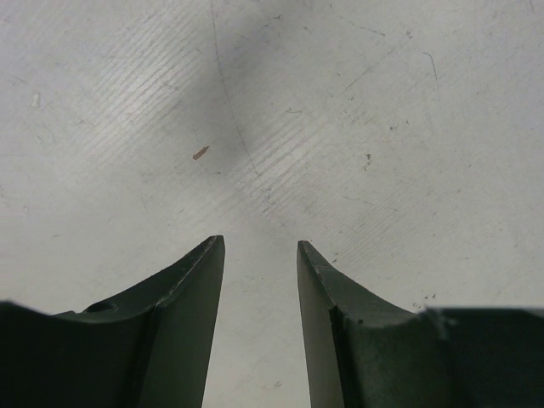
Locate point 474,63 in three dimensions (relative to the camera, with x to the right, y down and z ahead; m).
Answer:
(0.133, -0.094, 0.214)

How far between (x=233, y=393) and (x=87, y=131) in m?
0.258

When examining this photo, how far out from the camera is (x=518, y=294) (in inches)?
12.36

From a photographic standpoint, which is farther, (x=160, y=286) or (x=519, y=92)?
(x=519, y=92)

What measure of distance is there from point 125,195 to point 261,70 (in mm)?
116

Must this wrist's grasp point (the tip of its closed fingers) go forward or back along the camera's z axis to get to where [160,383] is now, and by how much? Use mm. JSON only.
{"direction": "back", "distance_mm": 78}

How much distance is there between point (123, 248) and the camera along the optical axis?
0.231 metres

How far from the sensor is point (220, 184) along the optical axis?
8.74 inches

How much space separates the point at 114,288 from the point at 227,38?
18.7 centimetres

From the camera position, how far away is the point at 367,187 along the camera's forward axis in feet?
0.789

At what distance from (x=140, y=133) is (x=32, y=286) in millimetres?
138

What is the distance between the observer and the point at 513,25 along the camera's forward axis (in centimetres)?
20.8

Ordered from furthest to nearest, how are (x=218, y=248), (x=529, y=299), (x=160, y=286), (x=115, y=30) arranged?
(x=529, y=299)
(x=115, y=30)
(x=218, y=248)
(x=160, y=286)

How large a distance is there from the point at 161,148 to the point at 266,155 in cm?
6.6

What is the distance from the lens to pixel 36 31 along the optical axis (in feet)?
0.560

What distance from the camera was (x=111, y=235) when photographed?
0.738ft

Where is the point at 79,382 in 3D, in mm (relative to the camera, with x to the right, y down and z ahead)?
(-27, 25, 47)

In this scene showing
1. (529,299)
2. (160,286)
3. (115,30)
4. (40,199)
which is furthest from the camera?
(529,299)

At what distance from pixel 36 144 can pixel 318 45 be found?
176mm

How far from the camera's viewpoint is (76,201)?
0.212 m

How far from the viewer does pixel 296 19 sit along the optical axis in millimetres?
188

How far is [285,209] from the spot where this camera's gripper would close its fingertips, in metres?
0.091

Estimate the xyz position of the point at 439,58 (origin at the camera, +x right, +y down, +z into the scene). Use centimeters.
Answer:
(10.7, -9.5, 20.9)

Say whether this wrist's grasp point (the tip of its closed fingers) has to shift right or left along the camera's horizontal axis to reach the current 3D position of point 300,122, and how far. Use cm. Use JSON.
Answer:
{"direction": "right", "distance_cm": 2.4}

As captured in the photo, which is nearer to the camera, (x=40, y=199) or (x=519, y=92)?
(x=40, y=199)

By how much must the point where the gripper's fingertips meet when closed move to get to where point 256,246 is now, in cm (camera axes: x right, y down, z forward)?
(-0.5, 1.1, 9.7)

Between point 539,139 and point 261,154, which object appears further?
point 539,139
